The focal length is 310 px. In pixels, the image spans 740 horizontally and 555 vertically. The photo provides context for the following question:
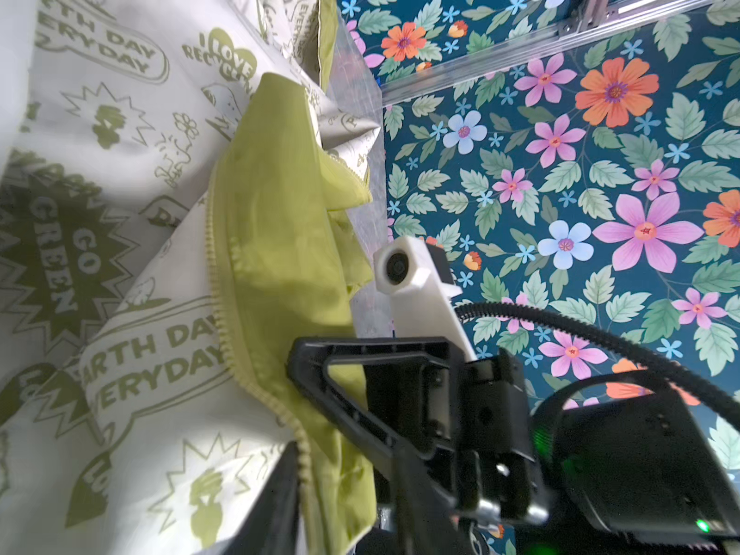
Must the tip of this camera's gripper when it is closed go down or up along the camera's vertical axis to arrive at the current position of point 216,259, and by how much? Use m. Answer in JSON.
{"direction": "up", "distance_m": 0.059}

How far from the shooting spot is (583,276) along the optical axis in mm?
604

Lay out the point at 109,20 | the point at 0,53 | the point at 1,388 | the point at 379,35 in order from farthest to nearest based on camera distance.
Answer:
the point at 379,35 > the point at 109,20 > the point at 1,388 > the point at 0,53

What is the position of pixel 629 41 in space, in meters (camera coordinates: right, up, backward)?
(0.462, 0.395, -0.587)

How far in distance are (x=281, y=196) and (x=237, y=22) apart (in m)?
0.175

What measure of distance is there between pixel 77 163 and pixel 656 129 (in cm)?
78.4

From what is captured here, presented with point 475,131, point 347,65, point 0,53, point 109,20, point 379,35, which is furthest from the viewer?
point 475,131

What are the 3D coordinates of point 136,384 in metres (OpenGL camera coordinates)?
(-0.084, -0.036, -0.106)

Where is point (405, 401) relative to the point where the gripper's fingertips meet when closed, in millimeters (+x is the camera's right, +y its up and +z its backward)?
(21, 2, -40)

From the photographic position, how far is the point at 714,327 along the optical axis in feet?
1.730

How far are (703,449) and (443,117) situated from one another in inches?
28.19

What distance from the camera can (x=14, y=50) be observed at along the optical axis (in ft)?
0.264

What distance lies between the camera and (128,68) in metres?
0.157

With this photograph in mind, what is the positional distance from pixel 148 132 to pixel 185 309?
97 mm

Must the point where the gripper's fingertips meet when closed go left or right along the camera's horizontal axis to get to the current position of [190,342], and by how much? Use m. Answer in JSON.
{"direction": "left", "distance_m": 0.061}

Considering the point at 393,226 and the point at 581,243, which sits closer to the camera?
the point at 581,243

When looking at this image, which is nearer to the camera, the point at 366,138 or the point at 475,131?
the point at 366,138

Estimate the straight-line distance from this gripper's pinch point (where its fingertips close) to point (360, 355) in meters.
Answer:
0.037

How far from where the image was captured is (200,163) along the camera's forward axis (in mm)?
176

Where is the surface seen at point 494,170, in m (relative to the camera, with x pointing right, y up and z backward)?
(0.262, 0.212, -0.675)

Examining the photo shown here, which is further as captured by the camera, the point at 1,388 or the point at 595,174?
the point at 595,174

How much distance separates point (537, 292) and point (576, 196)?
18.3cm

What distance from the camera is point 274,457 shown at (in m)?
0.114

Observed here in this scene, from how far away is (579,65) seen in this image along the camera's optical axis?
0.617 metres

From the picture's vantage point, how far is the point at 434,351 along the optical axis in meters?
0.143

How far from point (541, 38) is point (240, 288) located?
0.769 m

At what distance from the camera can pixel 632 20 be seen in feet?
1.884
